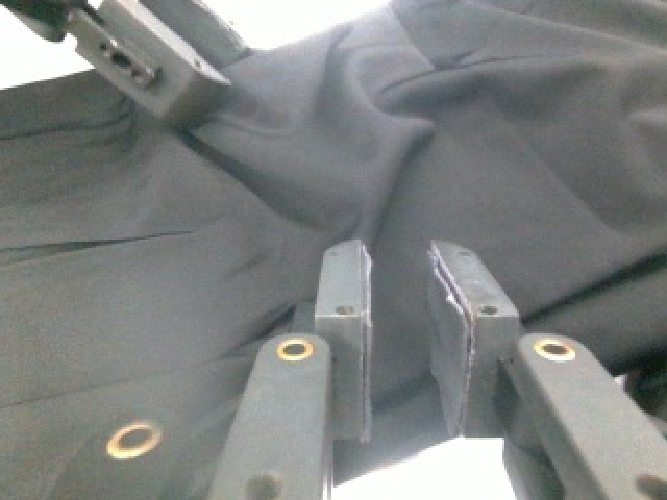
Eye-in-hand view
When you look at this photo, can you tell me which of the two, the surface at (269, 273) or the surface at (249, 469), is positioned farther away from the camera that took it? surface at (269, 273)
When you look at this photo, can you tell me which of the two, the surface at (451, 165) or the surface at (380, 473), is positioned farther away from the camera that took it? surface at (451, 165)
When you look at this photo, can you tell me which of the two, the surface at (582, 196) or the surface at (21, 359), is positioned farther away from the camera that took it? surface at (582, 196)
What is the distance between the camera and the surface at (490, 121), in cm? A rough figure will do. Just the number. 18
